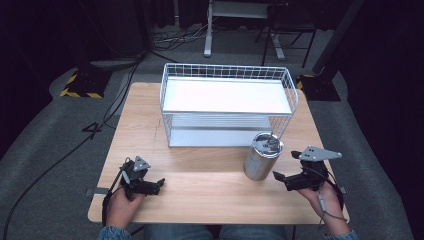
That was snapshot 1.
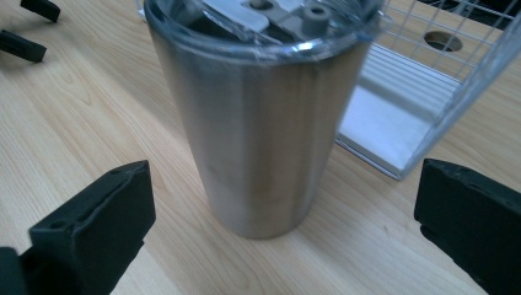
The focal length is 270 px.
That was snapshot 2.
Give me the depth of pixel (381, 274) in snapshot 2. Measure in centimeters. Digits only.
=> 20.0
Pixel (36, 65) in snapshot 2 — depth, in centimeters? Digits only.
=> 33.1
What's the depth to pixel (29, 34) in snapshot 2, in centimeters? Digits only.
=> 36.7
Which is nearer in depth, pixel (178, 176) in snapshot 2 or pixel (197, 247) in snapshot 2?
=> pixel (197, 247) in snapshot 2
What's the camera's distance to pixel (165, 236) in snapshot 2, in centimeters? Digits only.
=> 21.4
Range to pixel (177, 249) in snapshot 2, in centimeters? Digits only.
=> 20.8
